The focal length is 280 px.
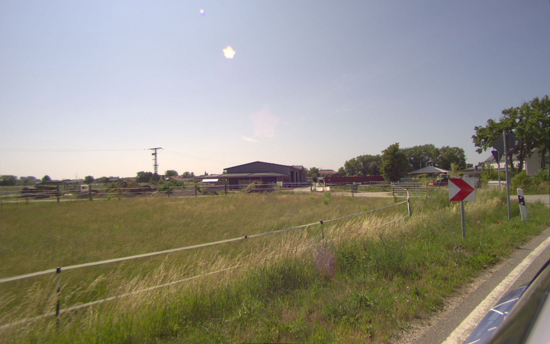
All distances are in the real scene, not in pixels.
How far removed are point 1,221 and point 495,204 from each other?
2881 cm

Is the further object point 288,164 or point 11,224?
point 288,164

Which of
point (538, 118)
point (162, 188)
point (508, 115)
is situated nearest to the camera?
point (162, 188)

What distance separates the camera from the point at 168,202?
30.9m

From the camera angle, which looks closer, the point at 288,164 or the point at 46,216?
the point at 46,216

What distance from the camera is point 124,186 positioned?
4788cm

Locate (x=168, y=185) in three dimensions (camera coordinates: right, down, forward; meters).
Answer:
(-16.83, 2.64, 46.59)

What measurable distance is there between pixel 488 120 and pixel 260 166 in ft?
166

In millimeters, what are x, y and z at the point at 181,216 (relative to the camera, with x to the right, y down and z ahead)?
(-6020, 3062, 19029)

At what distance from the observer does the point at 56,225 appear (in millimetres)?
16539

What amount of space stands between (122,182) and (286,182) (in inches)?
1377

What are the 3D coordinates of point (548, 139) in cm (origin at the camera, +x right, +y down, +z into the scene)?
(5172, -520, 5298)

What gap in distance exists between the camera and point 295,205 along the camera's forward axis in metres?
23.3

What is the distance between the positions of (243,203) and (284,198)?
535 cm

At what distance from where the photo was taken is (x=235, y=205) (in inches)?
992

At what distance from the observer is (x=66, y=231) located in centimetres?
1451

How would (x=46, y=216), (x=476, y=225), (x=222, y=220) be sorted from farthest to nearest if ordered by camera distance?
(x=46, y=216) > (x=222, y=220) > (x=476, y=225)

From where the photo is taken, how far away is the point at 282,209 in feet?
72.6

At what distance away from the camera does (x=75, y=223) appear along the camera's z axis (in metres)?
17.1

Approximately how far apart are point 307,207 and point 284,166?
5239 cm

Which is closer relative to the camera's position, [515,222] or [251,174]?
[515,222]

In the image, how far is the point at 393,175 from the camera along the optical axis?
55517 mm

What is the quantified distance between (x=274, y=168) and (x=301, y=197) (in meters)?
43.0
